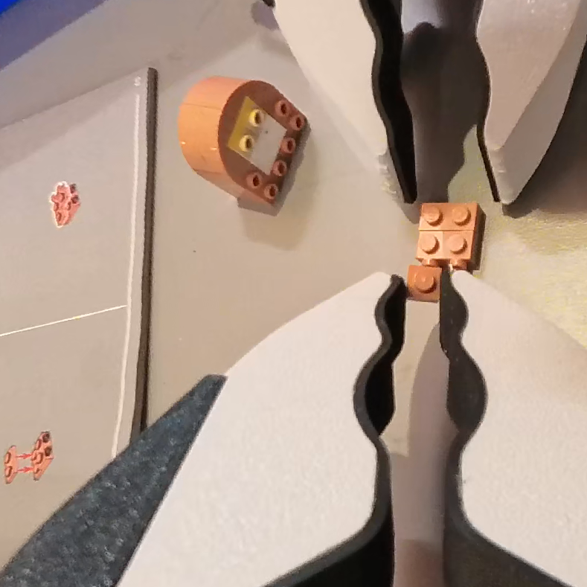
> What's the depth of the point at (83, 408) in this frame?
8.6 in
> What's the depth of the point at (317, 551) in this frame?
2.6 in
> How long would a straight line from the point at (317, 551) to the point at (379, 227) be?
4.8 in
